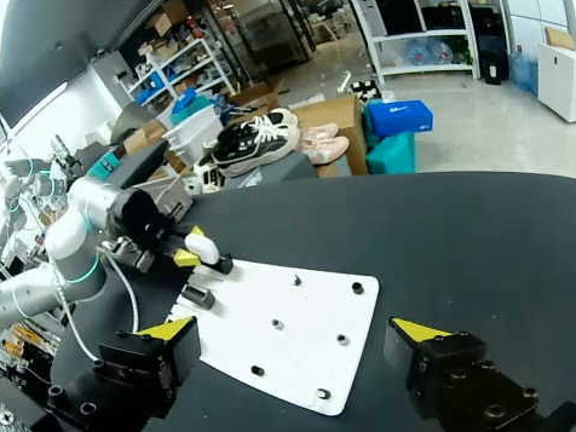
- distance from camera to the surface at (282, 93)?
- 3483 mm
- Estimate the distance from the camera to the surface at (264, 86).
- 2570 mm
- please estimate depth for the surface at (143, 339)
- 68 mm
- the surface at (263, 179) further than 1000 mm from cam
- No
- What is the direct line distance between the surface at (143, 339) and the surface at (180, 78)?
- 4310 mm
